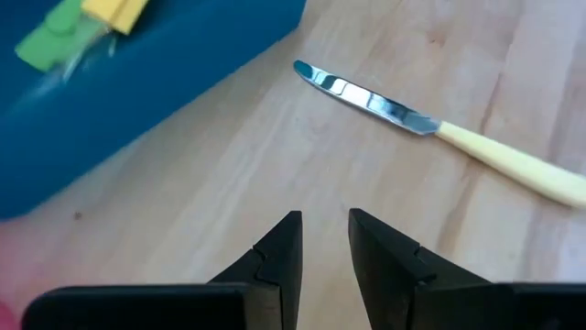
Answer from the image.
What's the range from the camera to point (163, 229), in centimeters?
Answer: About 16 cm from the camera.
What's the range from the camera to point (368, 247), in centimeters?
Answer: About 8 cm from the camera.
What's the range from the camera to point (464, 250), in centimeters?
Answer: About 17 cm from the camera.
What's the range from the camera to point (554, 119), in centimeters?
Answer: About 21 cm from the camera.
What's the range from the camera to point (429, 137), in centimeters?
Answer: About 20 cm from the camera.
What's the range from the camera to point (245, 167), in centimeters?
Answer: About 18 cm from the camera.
